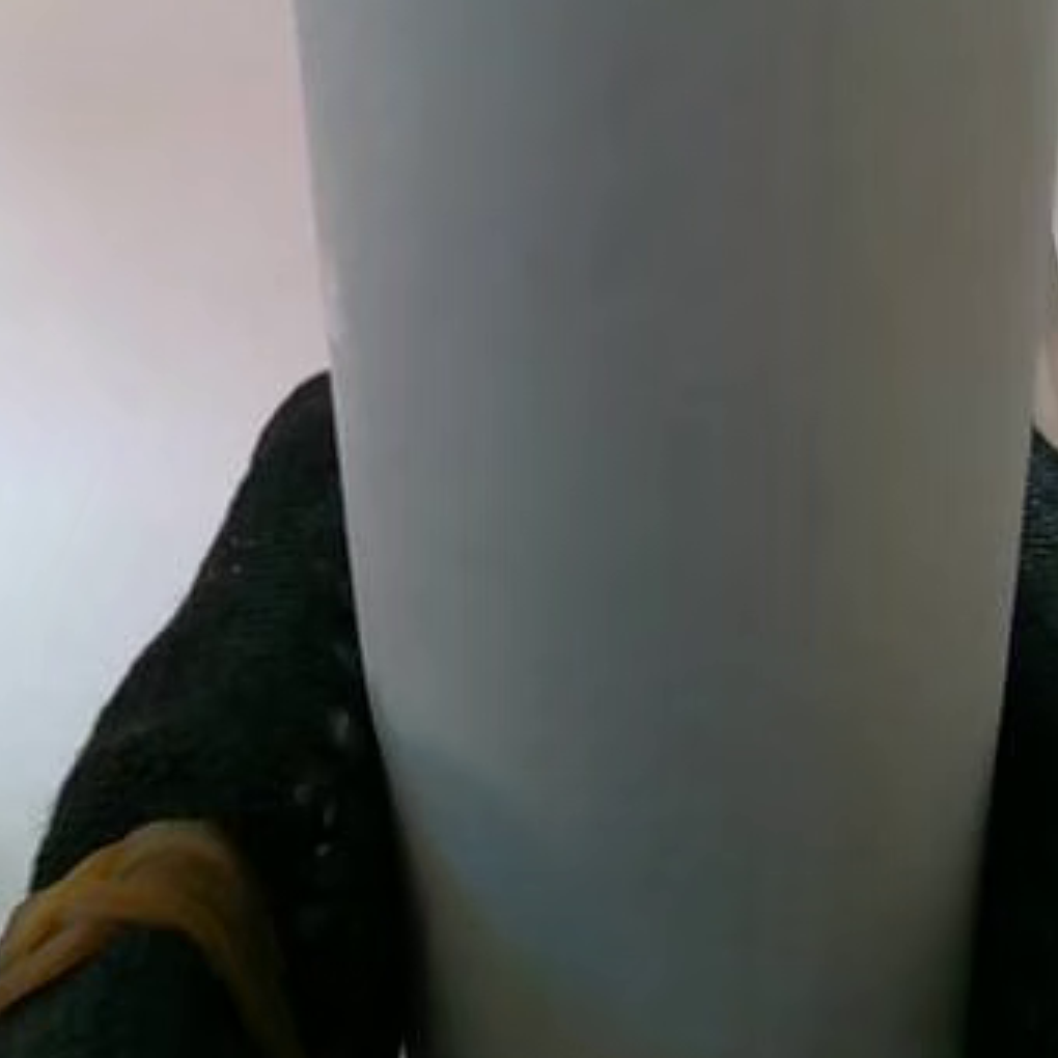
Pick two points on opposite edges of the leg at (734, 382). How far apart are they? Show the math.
Actual span ≈ 3.3 cm
Opposite edges: (334, 382), (1031, 382)
Apparent span = 1031 − 334 = 697 px
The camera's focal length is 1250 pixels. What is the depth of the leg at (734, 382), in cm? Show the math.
Depth = focal length × actual span ÷ apparent span = 1250 × 3.3 ÷ 697 = 5.9 cm
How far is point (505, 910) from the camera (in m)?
0.06
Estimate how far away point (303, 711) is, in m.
0.06
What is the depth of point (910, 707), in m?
0.06
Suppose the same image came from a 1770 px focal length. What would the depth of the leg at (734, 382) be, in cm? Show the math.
Depth = focal length × actual span ÷ apparent span = 1770 × 3.3 ÷ 697 = 8.4 cm
